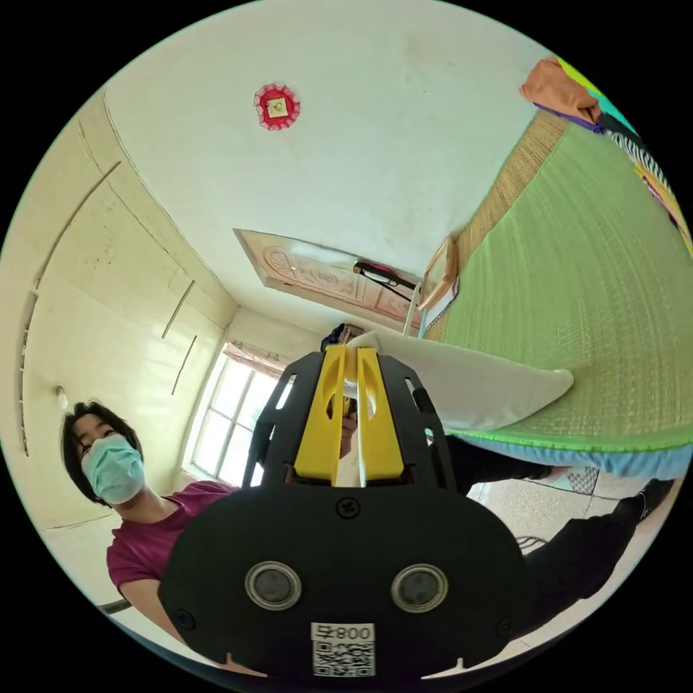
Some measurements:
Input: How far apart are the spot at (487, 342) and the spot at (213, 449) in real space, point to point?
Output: Around 4437 mm
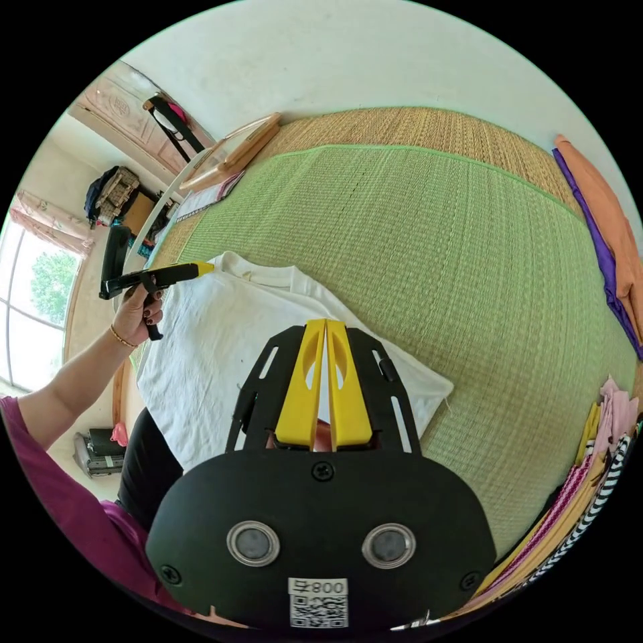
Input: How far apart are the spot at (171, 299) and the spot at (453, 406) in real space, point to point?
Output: Around 581 mm
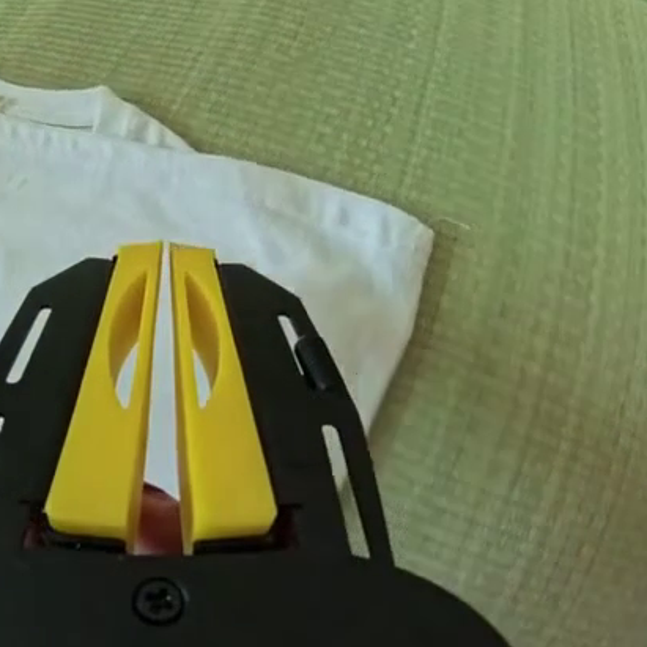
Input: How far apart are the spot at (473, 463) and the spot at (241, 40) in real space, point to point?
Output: Around 303 mm
